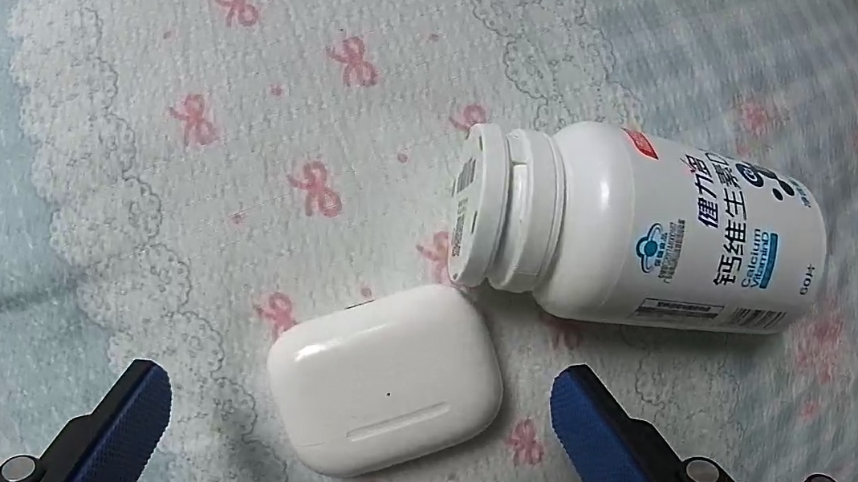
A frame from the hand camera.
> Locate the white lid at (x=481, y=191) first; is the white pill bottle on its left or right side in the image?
right
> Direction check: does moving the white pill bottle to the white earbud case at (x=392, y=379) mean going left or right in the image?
left
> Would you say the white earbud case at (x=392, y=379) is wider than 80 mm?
No
